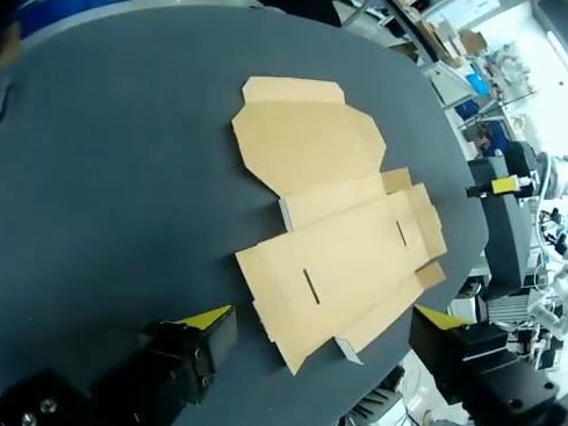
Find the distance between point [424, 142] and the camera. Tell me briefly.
Somewhere near 0.498 metres.

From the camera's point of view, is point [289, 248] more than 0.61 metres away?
No

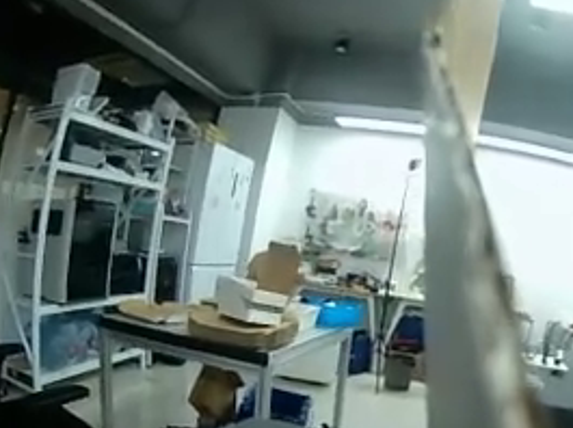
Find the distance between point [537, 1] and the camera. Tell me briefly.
Somewhere near 1.909 metres.

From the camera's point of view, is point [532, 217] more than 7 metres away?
No

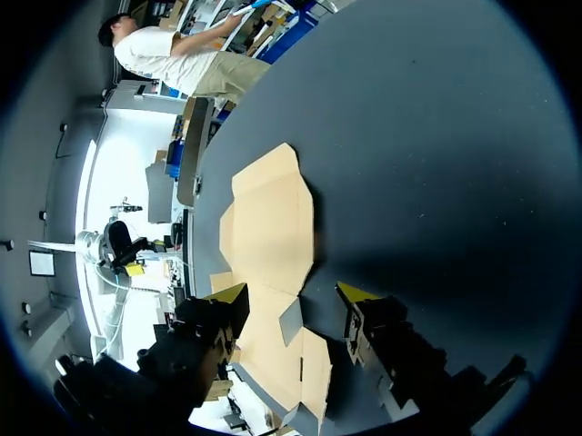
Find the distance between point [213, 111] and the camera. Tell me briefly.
Somewhere near 2.550 metres.

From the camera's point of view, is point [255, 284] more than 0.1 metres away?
Yes

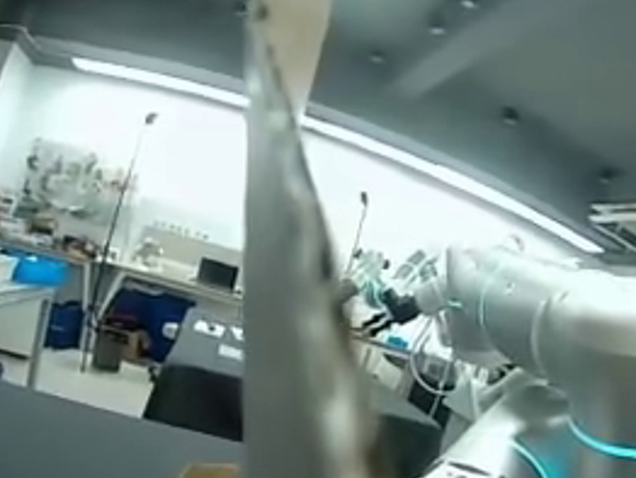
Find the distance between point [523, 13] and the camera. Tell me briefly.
Somewhere near 2.644 metres.

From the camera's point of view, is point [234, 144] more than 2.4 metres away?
Yes

